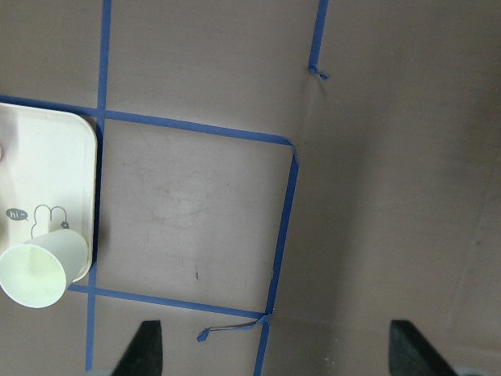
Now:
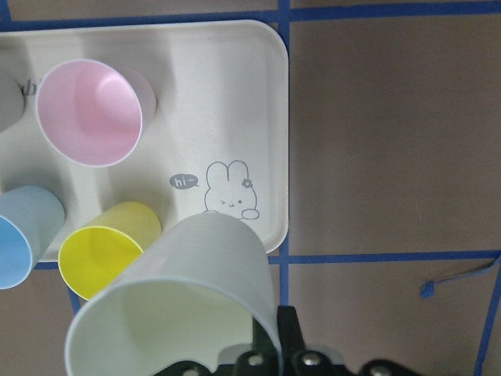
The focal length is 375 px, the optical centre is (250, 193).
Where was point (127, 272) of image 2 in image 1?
out of view
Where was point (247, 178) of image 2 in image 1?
[65, 221]
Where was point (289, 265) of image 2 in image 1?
[96, 295]
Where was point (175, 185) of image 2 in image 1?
[10, 216]
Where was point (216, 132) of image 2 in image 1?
[45, 183]
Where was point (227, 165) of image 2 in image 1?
[50, 208]
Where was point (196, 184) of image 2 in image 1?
[26, 218]
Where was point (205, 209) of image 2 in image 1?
[31, 238]
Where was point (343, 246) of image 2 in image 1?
[138, 288]
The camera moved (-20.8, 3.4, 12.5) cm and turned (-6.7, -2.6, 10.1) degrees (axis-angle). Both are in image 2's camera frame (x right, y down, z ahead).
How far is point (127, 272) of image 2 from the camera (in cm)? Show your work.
Match in image 1: out of view, so can't triangulate
Depth: about 12.9 cm
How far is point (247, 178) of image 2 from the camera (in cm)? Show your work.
Match in image 1: (65, 221)
Lens distortion: small
Corrected for the turn = (65, 221) rotated by (6.7, 2.6, -10.1) degrees = (90, 207)
Shift in x = 90 - 247 = -157 px
Pixels from centre = 90 - 250 = -160 px
Depth = (focal length * move right - pixels from centre * move ahead) / shift = (375 * (-20.8) - (-160) * 12.5) / (-157) = (-7800 - (-2000)) / (-157) = -5800 / (-157) = 36.9 cm
